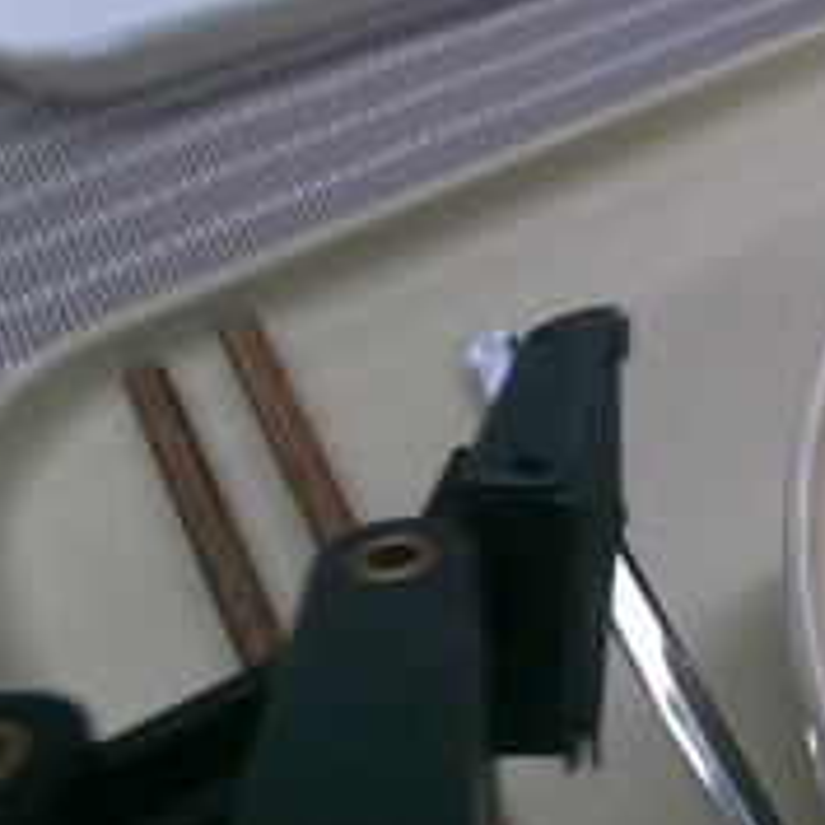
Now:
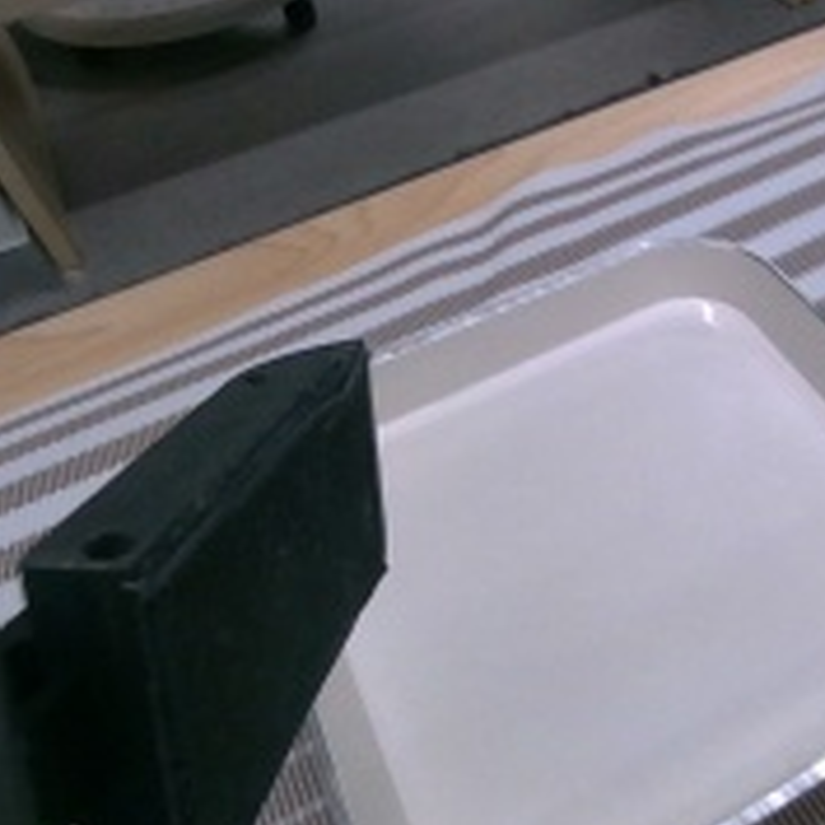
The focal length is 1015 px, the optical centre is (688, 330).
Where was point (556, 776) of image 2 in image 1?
[137, 6]
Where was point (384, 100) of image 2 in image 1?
out of view
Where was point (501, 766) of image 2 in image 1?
out of view
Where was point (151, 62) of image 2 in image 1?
out of view
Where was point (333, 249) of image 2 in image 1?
out of view
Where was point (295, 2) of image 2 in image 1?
out of view
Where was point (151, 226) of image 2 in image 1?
out of view
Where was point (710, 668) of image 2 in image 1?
out of view
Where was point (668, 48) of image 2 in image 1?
out of view
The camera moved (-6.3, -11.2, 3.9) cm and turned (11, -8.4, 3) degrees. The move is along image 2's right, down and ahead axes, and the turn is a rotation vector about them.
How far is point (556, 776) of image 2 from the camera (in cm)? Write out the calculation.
Same point in image 1: (137, 6)
Lens distortion: small
Without the rotation = (137, 6) rotated by (-11, 8.4, -3) degrees = (323, 247)
Parallax in y = 247 - 776 = -529 px
Pixels from centre = 247 - 330 = -83 px
Depth = (focal length * move down - pixels from centre * move ahead) / parallax = (1015 * (-11.2) - (-83) * 3.9) / (-529) = (-11368 - (-323.7)) / (-529) = -11044.3 / (-529) = 20.9 cm
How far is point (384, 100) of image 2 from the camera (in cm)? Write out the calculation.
Same point in image 1: out of view, so can't triangulate
Depth: about 152.0 cm
